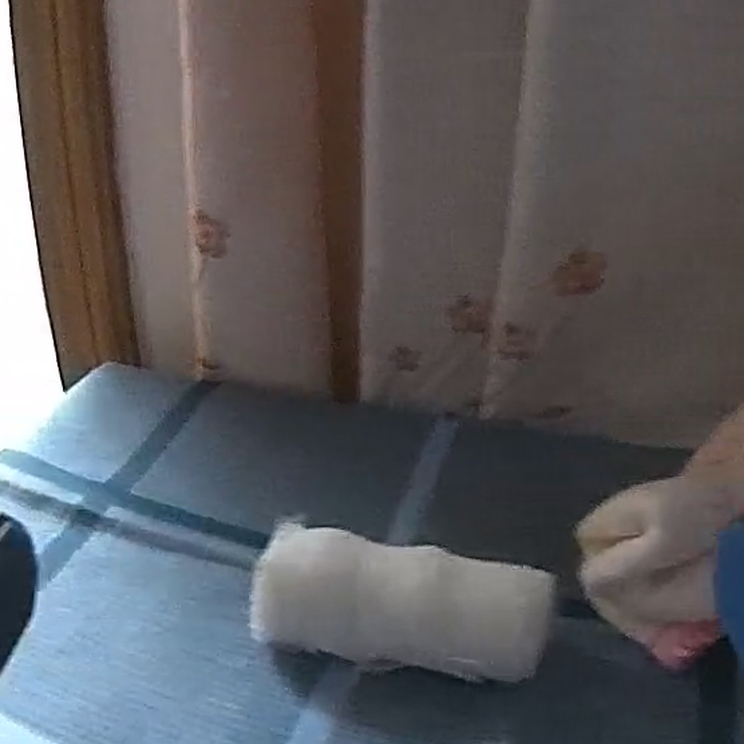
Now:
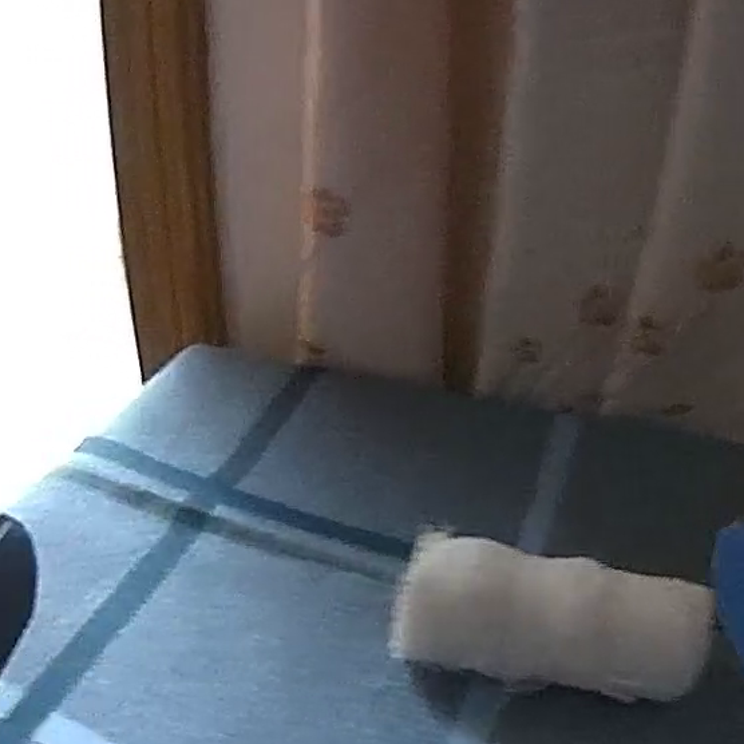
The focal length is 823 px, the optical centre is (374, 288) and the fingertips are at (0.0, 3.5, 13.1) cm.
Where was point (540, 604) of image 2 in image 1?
[384, 588]
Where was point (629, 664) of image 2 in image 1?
[471, 645]
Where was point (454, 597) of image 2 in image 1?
[304, 581]
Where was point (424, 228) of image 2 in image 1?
[298, 246]
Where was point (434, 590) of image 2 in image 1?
[286, 575]
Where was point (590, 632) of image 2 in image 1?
[433, 615]
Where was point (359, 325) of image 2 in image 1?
[247, 341]
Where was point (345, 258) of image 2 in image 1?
[229, 278]
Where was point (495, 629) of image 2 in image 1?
[343, 611]
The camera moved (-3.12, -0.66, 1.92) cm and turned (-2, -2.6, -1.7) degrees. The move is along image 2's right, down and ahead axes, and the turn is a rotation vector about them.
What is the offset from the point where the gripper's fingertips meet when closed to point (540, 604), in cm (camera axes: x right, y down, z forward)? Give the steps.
In image 1: (384, 588)
Lens distortion: too large to triangulate
Estimated depth: about 18.7 cm
Right of the camera: about 4.0 cm
Down from the camera: about 7.7 cm
Offset = (right, down, depth) - fingertips = (4.0, 7.7, 18.7) - (0.0, 3.5, 13.1) = (4.0, 4.2, 5.6) cm
If I closed now, would that point be between the fingertips? no
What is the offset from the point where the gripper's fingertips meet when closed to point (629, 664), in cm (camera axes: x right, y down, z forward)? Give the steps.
In image 1: (471, 645)
Lens distortion: too large to triangulate
Estimated depth: about 17.8 cm
Right of the camera: about 6.2 cm
Down from the camera: about 9.1 cm
Offset = (right, down, depth) - fingertips = (6.2, 9.1, 17.8) - (0.0, 3.5, 13.1) = (6.2, 5.6, 4.7) cm
If I closed now, would that point be between the fingertips? no
